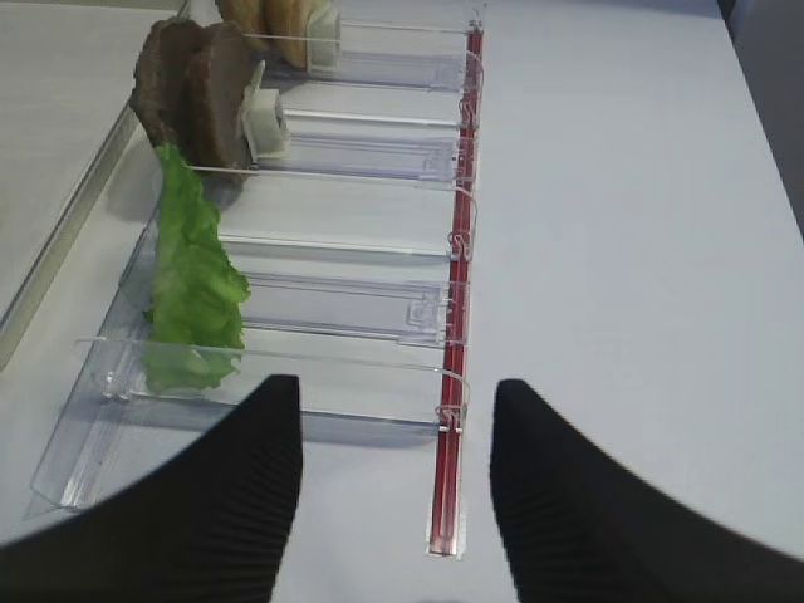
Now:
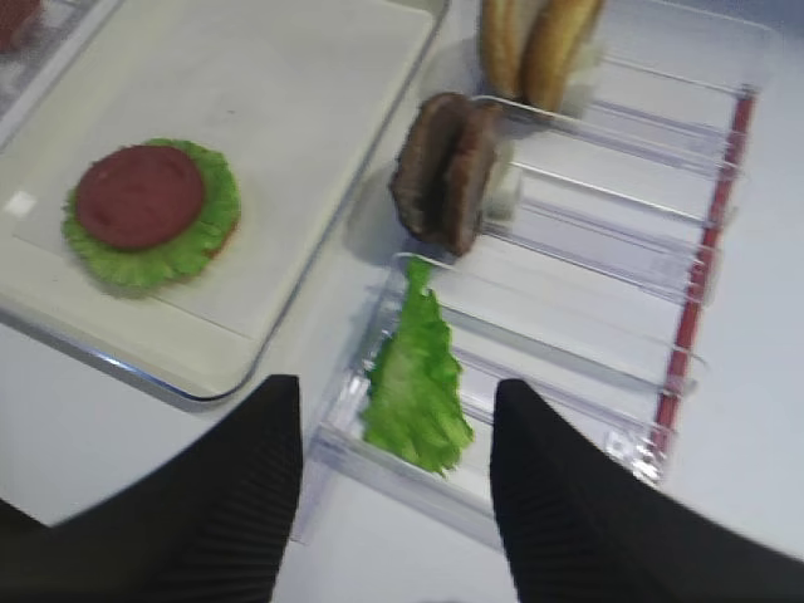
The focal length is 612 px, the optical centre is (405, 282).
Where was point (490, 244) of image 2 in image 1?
[266, 182]
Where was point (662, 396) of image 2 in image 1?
[452, 262]
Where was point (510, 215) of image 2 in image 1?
[278, 145]
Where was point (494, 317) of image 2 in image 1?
[280, 238]
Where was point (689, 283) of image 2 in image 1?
[457, 169]
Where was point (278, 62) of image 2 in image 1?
[13, 66]
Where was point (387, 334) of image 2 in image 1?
hidden
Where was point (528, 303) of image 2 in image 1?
[313, 219]
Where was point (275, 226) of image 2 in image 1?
[21, 205]
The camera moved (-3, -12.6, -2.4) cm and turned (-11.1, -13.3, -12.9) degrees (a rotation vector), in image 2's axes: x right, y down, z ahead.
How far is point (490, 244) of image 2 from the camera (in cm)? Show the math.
Same point in image 1: (266, 182)
Lens distortion: small
Corrected for the turn = (266, 182) rotated by (11.1, 13.3, 12.9) degrees = (446, 45)
Parallax in y = 45 - 244 = -199 px
Pixels from centre = 45 - 282 = -237 px
Depth = (focal length * move down - pixels from centre * move ahead) / parallax = (612 * (-12.6) - (-237) * (-2.4)) / (-199) = (-7711.2 - 568.8) / (-199) = -8280 / (-199) = 41.6 cm
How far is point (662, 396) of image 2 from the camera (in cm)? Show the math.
Same point in image 1: (452, 262)
Lens distortion: small
Corrected for the turn = (452, 262) rotated by (11.1, 13.3, 12.9) degrees = (620, 166)
Parallax in y = 166 - 396 = -230 px
Pixels from centre = 166 - 282 = -116 px
Depth = (focal length * move down - pixels from centre * move ahead) / parallax = (612 * (-12.6) - (-116) * (-2.4)) / (-230) = (-7711.2 - 278.4) / (-230) = -7989.6 / (-230) = 34.7 cm
